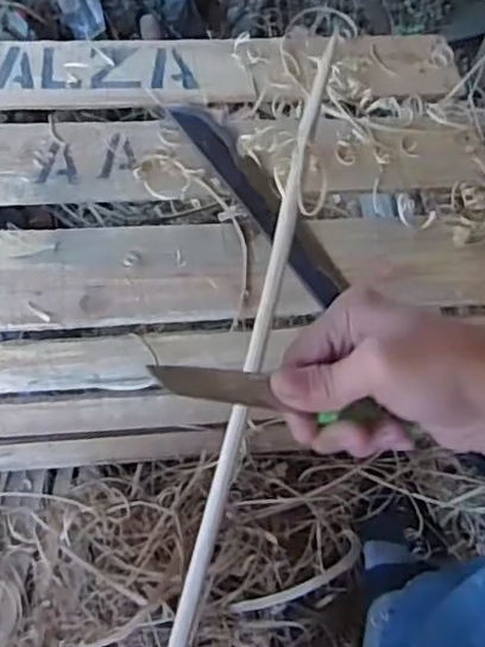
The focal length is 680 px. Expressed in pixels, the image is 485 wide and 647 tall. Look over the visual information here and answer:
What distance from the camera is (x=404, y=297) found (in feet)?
1.882

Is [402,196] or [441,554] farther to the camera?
[441,554]

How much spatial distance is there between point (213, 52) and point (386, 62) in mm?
182

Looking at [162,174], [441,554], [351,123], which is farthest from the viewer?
[441,554]

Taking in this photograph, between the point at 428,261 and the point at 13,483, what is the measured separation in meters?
0.561

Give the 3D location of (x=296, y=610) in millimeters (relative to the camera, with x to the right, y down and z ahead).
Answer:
(55, 305, 772)

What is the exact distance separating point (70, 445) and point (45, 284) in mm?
270

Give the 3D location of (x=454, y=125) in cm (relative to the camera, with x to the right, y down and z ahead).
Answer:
(20.5, -19.5, 66.8)

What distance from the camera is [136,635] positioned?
28.72 inches

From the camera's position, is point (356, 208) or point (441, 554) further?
point (441, 554)

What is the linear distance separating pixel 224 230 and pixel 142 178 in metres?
0.087

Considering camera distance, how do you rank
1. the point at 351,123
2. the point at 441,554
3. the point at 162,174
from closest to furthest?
the point at 162,174 → the point at 351,123 → the point at 441,554

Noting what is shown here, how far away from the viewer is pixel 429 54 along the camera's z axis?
0.714m

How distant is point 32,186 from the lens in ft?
1.922

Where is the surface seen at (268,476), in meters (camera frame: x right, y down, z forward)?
(0.027, 0.175, 0.818)

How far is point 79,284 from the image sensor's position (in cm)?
55.1

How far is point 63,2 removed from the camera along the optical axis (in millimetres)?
1251

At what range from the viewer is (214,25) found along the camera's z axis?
4.315 feet

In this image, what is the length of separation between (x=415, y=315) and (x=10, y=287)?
1.130 feet

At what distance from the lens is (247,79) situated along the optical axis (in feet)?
2.226

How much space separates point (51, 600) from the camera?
77.7 centimetres

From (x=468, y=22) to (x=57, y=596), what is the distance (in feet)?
3.993
